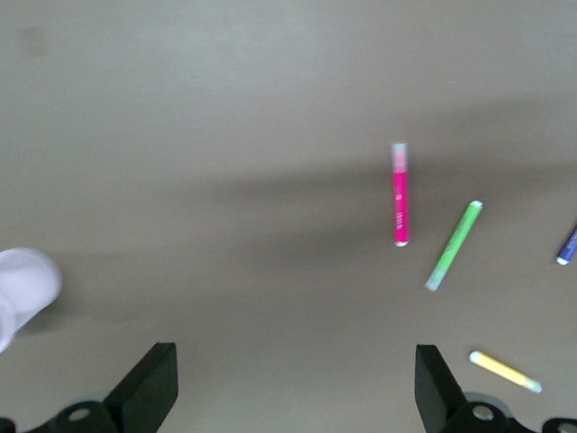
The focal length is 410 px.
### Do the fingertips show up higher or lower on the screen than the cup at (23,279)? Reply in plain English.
The fingertips are lower in the picture.

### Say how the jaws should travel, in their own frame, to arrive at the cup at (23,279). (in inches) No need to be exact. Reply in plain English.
Measured from the fingertips in gripper coordinates, the cup at (23,279) lies 12in left, 2in down and 11in forward.

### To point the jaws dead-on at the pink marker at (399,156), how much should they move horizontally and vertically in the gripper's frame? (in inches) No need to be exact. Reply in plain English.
In the end effector's frame, pointing the fingers straight at the pink marker at (399,156) calls for a shift of 4in right and 3in up.

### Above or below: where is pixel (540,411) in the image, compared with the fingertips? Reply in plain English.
Pixel (540,411) appears below the fingertips in the image.

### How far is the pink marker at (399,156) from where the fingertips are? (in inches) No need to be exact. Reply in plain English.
The separation between the fingertips and the pink marker at (399,156) measures 15in.

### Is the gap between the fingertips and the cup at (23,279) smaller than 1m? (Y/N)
Y

